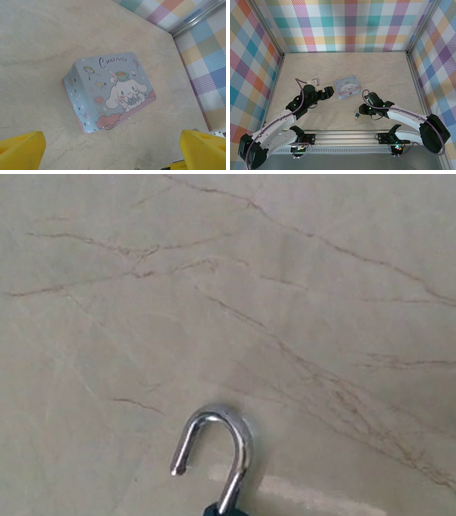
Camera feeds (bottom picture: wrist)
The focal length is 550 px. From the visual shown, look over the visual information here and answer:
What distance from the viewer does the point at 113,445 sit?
157 mm

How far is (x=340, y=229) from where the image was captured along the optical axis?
0.115 meters

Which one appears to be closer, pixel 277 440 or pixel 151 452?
pixel 277 440

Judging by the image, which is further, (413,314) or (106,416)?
(106,416)

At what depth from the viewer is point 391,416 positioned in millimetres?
113

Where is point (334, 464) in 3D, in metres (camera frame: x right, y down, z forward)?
(0.024, 0.027, 0.121)

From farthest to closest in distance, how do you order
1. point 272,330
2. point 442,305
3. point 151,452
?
1. point 151,452
2. point 272,330
3. point 442,305

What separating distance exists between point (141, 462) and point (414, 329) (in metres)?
0.082

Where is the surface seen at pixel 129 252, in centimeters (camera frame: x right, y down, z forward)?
(-2.6, -2.4, 14.6)

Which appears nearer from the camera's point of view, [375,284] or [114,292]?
[375,284]

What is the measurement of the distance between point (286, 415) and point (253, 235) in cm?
4.1

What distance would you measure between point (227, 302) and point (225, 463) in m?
0.040

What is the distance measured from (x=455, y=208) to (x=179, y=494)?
0.314 feet

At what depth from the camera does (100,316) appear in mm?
154

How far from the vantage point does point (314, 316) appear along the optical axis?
120 mm

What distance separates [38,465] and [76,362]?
0.040 meters

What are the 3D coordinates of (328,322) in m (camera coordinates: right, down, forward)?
(0.022, -0.005, 0.118)

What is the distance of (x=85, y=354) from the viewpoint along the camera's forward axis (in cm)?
15.9

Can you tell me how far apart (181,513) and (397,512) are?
5.8 centimetres

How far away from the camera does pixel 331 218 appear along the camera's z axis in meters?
0.116

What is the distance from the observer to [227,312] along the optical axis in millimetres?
132

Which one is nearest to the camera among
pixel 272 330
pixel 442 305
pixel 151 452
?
pixel 442 305

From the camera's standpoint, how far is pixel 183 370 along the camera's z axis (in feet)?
0.461
